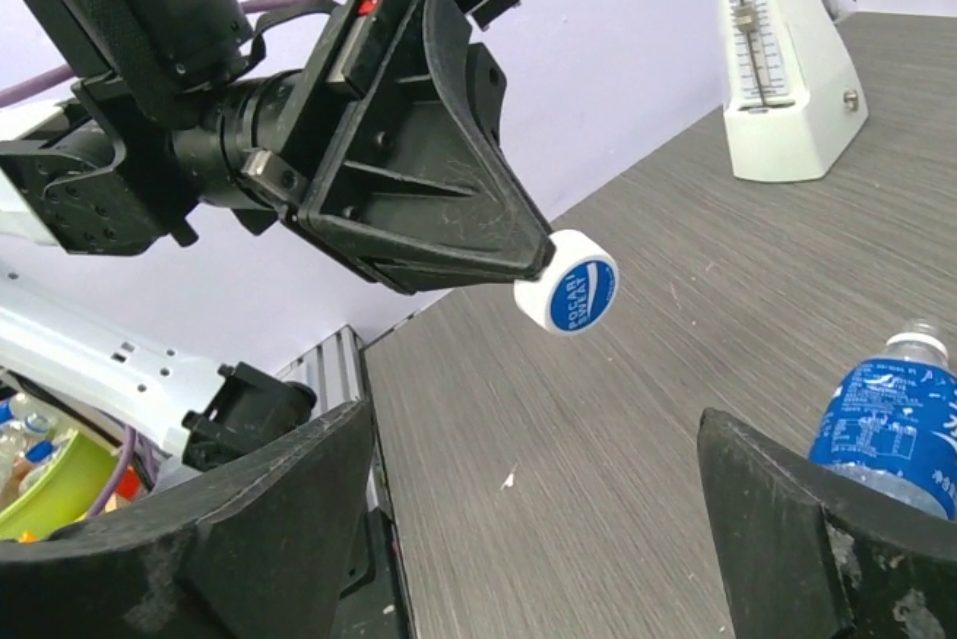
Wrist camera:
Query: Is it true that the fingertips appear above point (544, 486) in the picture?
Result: yes
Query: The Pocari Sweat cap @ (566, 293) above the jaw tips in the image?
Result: yes
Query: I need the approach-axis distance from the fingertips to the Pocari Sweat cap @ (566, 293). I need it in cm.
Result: around 5.0 centimetres
